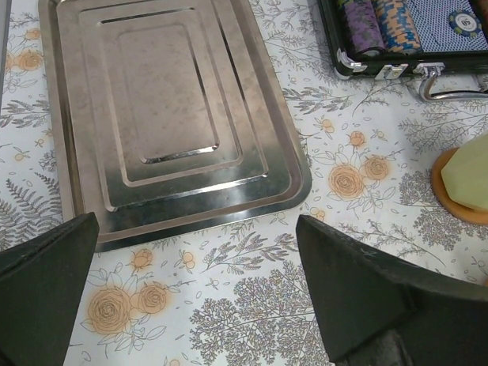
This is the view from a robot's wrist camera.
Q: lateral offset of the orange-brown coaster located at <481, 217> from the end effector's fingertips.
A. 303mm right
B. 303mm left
A
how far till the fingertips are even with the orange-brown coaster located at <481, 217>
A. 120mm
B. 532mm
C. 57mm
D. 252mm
A
